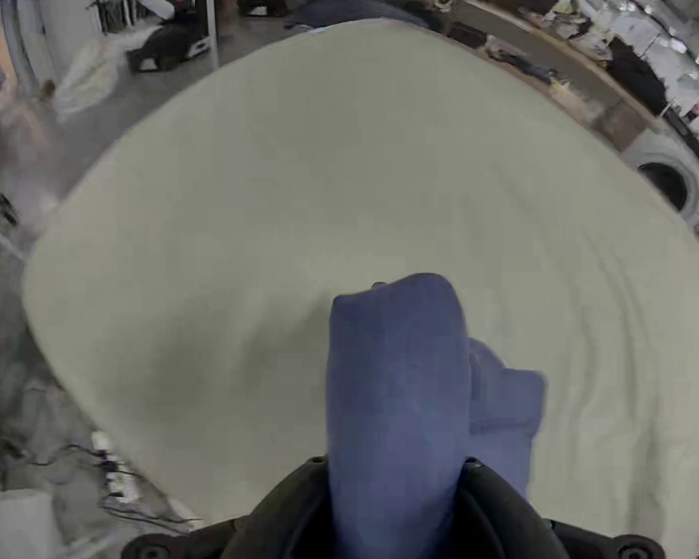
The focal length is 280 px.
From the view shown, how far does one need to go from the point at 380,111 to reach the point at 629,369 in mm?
480

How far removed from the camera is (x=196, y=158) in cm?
29.4

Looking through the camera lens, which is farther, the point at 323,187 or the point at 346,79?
the point at 346,79

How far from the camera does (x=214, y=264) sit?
0.242m

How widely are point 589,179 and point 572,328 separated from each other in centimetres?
37.5

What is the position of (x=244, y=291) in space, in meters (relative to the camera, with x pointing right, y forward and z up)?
(-0.090, 0.235, -0.008)

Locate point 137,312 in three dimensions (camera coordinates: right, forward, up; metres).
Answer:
(-0.195, 0.217, -0.022)

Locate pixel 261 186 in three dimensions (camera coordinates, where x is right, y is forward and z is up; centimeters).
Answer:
(-9.2, 28.2, 9.8)

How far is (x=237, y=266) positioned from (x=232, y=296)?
28 mm

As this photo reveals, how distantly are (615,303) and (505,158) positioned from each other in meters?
0.259

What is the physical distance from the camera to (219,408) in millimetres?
195

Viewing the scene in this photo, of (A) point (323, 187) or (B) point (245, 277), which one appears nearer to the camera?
(B) point (245, 277)

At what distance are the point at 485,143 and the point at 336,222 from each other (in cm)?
26.8

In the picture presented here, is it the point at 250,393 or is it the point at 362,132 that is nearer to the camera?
the point at 250,393

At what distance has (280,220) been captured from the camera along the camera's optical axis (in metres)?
0.266

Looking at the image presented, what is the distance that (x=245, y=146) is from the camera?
0.306 m

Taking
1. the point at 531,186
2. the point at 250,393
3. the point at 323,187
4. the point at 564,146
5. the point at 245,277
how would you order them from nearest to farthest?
the point at 250,393 → the point at 245,277 → the point at 323,187 → the point at 531,186 → the point at 564,146

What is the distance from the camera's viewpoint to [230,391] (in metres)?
0.202

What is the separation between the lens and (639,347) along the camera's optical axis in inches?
9.62

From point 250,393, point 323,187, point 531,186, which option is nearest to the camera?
point 250,393

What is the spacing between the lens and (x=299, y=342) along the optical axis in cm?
22.3

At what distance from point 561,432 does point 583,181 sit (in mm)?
452

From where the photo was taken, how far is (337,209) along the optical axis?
275 millimetres
